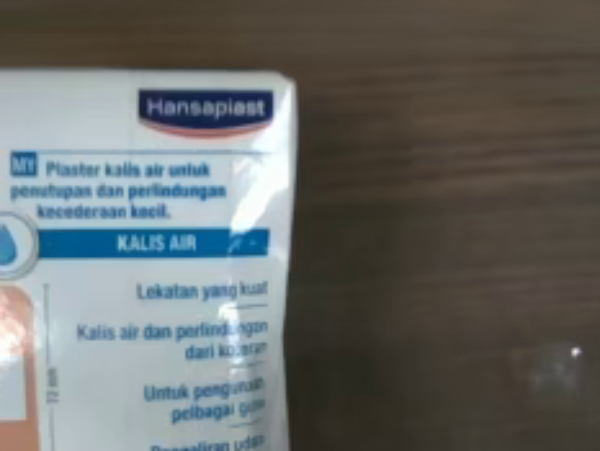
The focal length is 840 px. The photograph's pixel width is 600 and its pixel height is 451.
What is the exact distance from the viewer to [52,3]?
0.492 ft

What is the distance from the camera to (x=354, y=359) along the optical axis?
0.155 metres

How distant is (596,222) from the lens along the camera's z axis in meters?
0.155

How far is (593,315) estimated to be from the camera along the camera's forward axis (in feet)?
0.511

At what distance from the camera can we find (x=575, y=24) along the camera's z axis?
0.499 ft

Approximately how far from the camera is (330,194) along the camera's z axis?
0.503 ft

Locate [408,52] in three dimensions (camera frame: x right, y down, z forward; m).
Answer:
(0.020, -0.031, 0.152)

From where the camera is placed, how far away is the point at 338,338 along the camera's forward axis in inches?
6.10

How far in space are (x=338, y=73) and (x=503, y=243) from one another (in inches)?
1.71

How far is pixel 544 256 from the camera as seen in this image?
15.5 centimetres

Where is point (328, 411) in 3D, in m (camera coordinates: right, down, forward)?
(0.006, 0.035, 0.156)

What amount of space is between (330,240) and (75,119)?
0.059 meters

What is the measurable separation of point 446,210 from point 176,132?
63 millimetres

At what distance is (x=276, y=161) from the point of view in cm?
11.1

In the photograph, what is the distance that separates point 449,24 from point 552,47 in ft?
0.065

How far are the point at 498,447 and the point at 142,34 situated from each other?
0.327ft

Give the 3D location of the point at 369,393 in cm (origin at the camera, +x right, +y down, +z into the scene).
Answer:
(1.3, 3.2, 15.6)

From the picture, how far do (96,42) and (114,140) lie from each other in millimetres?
49
